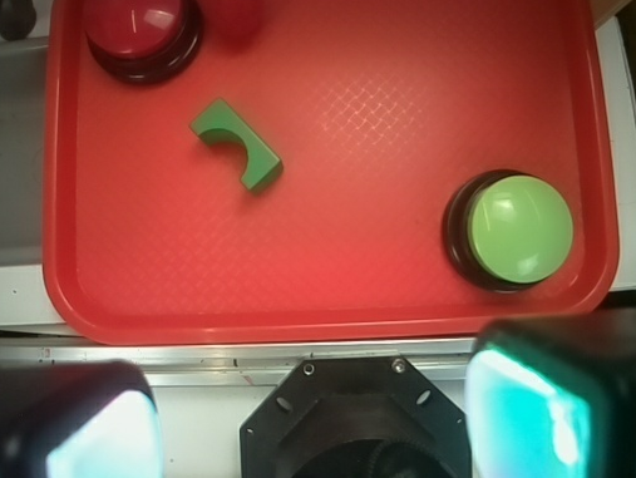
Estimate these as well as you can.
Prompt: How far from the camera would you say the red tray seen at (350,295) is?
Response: about 29.6 centimeters

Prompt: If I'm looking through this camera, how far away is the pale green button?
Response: about 26.2 centimeters

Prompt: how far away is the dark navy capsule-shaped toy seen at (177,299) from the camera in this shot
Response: dark navy capsule-shaped toy not found

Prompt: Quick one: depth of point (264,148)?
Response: about 27.8 centimeters

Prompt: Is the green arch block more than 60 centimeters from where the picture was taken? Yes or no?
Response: no

